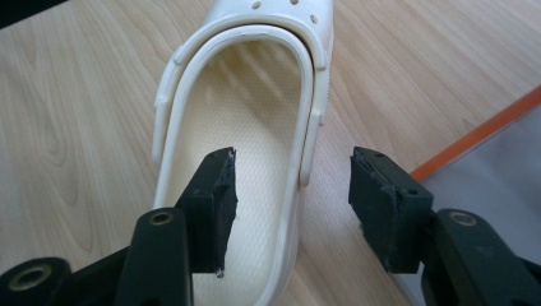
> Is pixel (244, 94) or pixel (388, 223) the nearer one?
Pixel (388, 223)
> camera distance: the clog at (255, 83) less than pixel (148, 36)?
Yes
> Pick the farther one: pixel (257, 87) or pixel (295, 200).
Pixel (257, 87)
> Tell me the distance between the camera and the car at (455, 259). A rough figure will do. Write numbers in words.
Car not found
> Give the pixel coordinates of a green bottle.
Not visible
